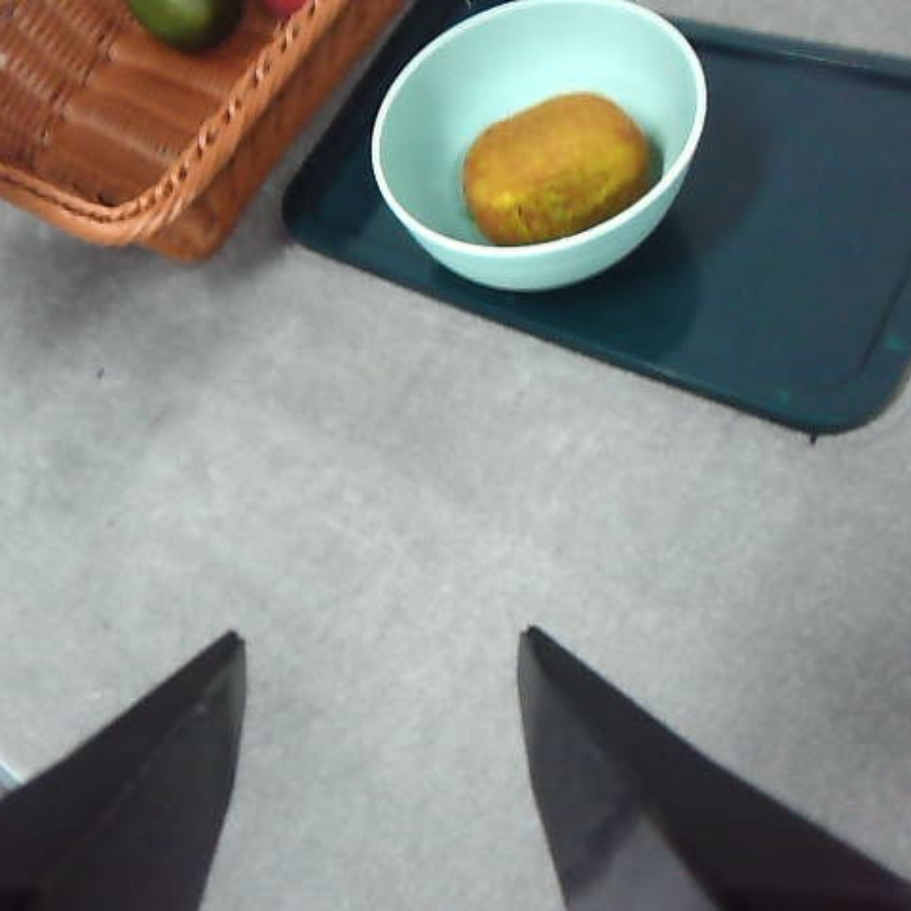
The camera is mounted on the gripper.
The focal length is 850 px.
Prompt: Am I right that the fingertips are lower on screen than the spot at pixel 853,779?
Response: No.

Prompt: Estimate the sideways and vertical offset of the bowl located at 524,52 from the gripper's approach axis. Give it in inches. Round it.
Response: Move the gripper 2 inches to the right and 4 inches up.

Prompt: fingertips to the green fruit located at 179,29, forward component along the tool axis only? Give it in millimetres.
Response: Approximately 368 millimetres.

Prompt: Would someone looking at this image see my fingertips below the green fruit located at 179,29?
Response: Yes.

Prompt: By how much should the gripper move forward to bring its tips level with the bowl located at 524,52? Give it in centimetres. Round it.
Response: 28 centimetres ahead.

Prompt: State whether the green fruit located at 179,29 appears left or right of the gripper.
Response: Looks like left.

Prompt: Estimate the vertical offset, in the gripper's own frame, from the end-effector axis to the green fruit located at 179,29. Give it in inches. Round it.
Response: Move 4 inches up.

